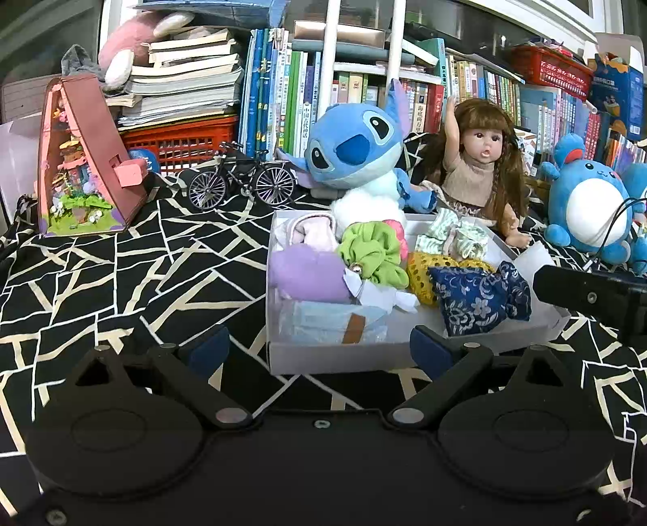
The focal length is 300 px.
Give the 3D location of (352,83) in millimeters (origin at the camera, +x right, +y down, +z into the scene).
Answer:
(55, -305, 470)

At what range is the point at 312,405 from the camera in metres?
0.192

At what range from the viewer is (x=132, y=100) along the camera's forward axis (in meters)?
0.364

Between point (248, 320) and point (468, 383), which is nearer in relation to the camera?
point (468, 383)

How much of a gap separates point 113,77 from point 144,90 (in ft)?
0.215

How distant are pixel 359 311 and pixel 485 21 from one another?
0.882 meters

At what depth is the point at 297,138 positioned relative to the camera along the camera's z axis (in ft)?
1.656

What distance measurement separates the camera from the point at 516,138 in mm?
400

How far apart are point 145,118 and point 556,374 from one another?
1.826ft

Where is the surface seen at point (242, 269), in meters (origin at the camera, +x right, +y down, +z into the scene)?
(-0.085, 0.015, 0.320)

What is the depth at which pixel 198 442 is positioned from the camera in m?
0.046

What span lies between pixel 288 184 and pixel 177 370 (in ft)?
1.453

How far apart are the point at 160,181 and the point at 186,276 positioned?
0.811 feet

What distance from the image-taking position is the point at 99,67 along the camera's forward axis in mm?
370

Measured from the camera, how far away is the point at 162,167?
47.0 centimetres

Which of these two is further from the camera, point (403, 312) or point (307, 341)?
point (403, 312)

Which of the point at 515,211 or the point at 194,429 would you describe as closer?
the point at 194,429

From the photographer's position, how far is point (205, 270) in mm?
313

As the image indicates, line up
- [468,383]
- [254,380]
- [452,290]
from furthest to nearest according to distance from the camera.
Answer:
[452,290] → [254,380] → [468,383]

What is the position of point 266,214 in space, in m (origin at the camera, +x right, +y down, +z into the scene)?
(-0.085, -0.063, 0.455)

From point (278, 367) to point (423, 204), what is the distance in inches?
13.21

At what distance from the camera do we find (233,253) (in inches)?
13.67

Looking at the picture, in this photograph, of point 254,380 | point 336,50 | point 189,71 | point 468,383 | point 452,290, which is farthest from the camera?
point 336,50
